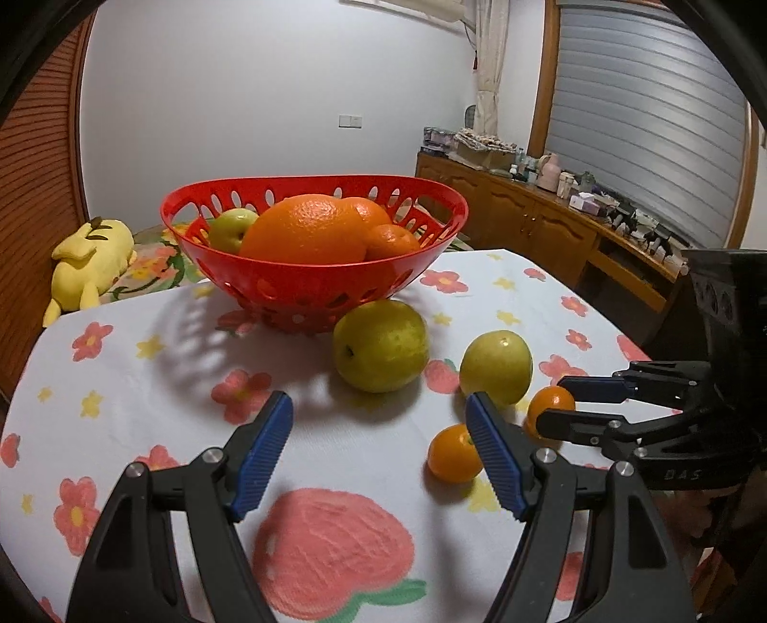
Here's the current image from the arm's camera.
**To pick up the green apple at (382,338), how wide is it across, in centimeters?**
5.7 cm

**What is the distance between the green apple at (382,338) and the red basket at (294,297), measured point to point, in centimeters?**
5.5 cm

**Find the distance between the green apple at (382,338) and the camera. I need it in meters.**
0.161 m

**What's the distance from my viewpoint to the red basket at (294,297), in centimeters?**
16.1 cm

